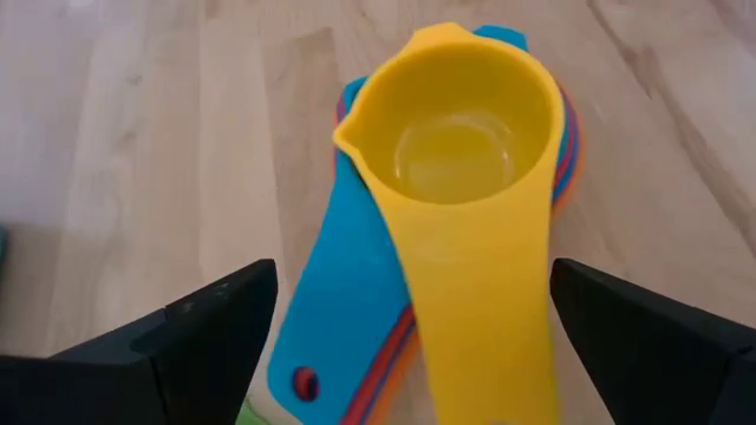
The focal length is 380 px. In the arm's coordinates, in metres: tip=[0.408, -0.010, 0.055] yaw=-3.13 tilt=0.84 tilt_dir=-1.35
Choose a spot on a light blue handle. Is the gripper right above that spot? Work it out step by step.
Light blue handle: pixel (337, 294)
Spot straight below the gripper: (416, 282)
Gap right in the image ≈ -0.025 m
Gap up in the image ≈ -0.002 m
Image right, in the arm's axes = (cos(yaw), sin(yaw)) = (cos(-3.13), sin(-3.13)) = (-1.000, -0.012)
Image up, in the arm's axes = (-sin(yaw), cos(yaw)) = (0.012, -1.000)
Move = gap right × image right + gap up × image up = -0.025 × (-1.000, -0.012) + (-0.002) × (0.012, -1.000) = (0.025, 0.002) m
New position = tip + move = (0.408, -0.010) + (0.025, 0.002) = (0.433, -0.008) m
Distance to move = √(0.025² + 0.002²) = 0.025 m
Lined up (within 0.02 m)? 0.025 ≥ 0.02, so no
